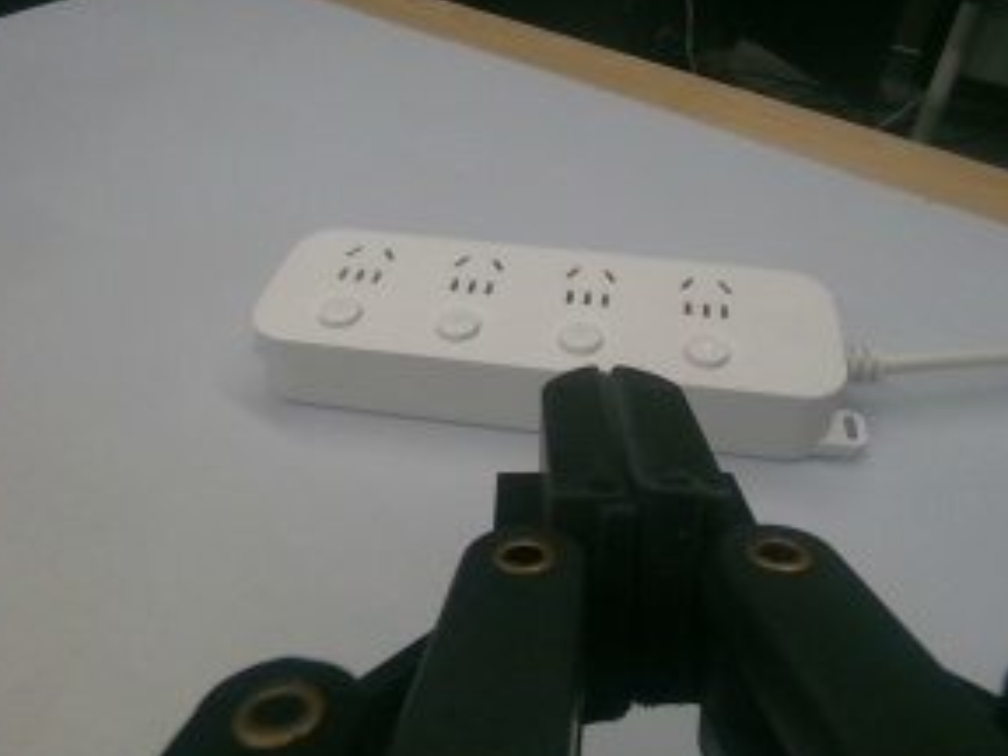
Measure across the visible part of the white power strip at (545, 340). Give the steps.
True size: about 19.6 cm
Opposite edges: (256, 312), (845, 371)
Apparent size = sqrt((845 - 256)^2 + (371 - 312)^2) = 592 px
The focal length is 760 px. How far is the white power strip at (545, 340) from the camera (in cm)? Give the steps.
Depth = focal length * true size / apparent size = 760 * 19.6 / 592 = 25.2 cm
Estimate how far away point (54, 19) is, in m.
0.531
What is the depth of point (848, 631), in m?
0.061
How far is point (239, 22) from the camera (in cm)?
52.6
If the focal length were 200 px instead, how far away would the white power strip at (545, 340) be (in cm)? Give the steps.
Depth = focal length * true size / apparent size = 200 * 19.6 / 592 = 6.6 cm
